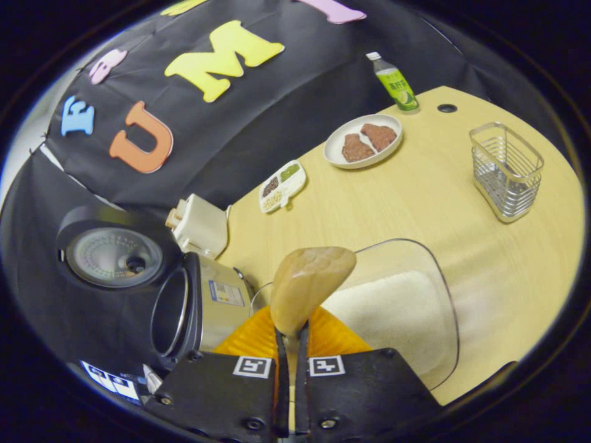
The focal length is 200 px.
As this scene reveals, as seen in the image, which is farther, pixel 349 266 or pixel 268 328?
pixel 268 328

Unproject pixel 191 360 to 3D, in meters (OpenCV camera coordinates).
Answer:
(-0.042, 0.066, 0.054)

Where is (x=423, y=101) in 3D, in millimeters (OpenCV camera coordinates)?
(363, -382, 364)

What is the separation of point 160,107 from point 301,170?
61.0cm

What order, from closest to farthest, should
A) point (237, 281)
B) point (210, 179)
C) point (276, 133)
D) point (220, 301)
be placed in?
point (220, 301) → point (237, 281) → point (276, 133) → point (210, 179)

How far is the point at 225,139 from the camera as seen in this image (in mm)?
640

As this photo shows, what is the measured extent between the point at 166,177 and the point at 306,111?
2.120 ft

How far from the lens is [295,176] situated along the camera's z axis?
0.53 metres

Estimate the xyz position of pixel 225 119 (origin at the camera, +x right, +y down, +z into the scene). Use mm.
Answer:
(-242, -412, 580)

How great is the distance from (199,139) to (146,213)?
56.1cm

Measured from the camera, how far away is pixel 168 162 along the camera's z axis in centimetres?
66.4

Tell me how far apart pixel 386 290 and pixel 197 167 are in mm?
785

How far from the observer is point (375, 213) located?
1.055ft

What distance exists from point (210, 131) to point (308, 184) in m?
0.45

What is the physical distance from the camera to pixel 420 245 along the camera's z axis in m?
0.24

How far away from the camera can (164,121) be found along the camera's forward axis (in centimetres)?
53.7

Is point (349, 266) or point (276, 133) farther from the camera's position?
point (276, 133)

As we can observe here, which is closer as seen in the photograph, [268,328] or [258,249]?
[268,328]

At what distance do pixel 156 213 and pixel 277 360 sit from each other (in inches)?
41.45

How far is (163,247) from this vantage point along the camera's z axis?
299 millimetres

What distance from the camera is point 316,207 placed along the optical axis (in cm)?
42.9

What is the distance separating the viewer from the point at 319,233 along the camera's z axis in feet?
1.25

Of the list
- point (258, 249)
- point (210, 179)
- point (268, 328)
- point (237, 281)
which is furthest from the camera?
point (210, 179)
